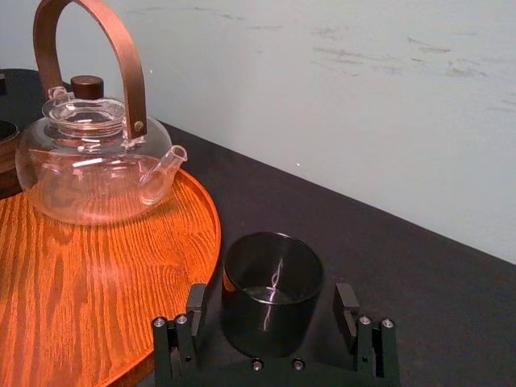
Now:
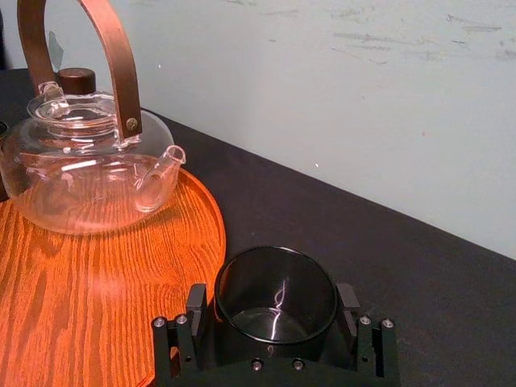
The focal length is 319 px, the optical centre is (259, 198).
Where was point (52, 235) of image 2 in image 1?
[63, 225]
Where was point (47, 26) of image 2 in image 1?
hidden
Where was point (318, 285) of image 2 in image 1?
[301, 260]
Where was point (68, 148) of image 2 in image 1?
[82, 147]
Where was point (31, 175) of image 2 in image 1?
[45, 170]
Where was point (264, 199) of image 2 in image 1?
[252, 194]
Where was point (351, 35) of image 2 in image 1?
[329, 50]
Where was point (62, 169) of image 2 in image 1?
[73, 165]
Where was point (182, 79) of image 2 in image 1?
[173, 84]
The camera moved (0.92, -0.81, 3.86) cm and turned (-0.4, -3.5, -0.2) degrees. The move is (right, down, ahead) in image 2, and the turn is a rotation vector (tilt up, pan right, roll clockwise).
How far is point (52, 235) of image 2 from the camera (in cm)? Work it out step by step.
Same point in image 1: (63, 225)
Lens distortion: small
Corrected for the turn = (63, 225) rotated by (0.4, 3.5, 0.2) degrees = (89, 221)
Shift in x = 89 - 52 = 37 px
Pixels from centre = 89 - 259 = -170 px
Depth = (focal length · move right - pixels from centre · move ahead) / shift = (319 · 0.92 - (-170) · 3.86) / 37 = (293.48 - (-656.2)) / 37 = 949.68 / 37 = 25.7 cm
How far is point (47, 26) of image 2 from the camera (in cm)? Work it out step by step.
Same point in image 1: hidden, so can't triangulate
Estimated depth ≈ 65.6 cm
